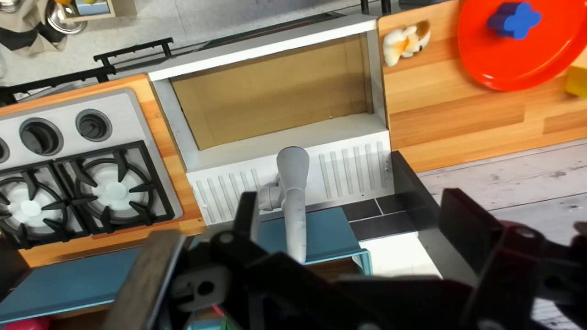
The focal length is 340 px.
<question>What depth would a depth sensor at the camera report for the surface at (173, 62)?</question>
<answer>53.1 cm</answer>
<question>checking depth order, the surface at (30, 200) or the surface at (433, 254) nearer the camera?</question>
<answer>The surface at (433, 254)</answer>
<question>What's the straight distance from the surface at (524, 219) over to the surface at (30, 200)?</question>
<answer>70.8 cm</answer>
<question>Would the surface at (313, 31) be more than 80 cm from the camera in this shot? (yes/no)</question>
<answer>No</answer>
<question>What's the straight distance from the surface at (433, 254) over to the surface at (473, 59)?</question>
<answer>26.9 cm</answer>
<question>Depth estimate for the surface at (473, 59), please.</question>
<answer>46.0 cm</answer>
